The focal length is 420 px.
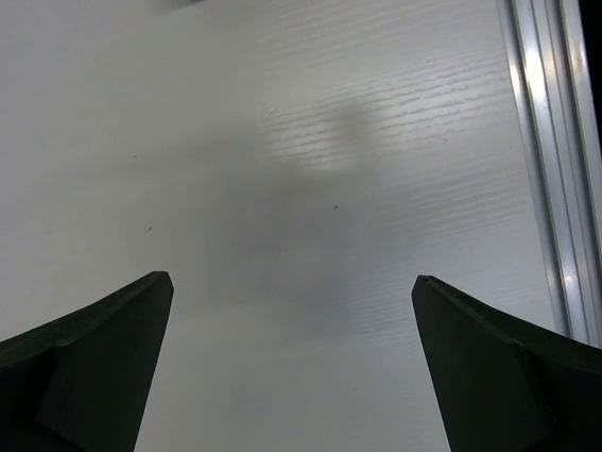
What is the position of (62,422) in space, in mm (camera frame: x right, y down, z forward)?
(-47, 39, 81)

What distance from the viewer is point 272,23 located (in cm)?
24.1

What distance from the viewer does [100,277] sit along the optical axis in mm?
290

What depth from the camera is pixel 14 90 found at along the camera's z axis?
268mm

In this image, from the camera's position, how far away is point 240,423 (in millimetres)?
302

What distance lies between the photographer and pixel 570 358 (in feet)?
0.24

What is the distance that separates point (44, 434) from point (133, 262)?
0.722 ft

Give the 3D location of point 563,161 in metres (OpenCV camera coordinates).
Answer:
(0.152, -0.038, 0.242)

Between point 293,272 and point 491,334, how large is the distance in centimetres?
18.7

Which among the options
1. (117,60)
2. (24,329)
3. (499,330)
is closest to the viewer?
(499,330)

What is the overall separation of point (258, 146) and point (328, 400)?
179 mm

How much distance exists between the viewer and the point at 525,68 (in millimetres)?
231

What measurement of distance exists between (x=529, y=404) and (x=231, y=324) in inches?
9.07

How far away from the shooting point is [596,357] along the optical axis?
7.6 centimetres

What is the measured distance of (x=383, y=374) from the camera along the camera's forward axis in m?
0.28

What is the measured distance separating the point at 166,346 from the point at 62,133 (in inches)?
6.31

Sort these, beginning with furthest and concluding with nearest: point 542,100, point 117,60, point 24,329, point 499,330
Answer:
point 24,329, point 117,60, point 542,100, point 499,330

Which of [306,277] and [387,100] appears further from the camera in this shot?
[306,277]

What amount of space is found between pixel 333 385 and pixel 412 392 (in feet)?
0.17

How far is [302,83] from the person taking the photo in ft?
0.81

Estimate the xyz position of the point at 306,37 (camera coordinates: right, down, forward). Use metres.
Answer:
(0.003, -0.109, 0.240)

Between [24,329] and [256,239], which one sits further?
[24,329]

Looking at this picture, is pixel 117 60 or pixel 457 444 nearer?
pixel 457 444
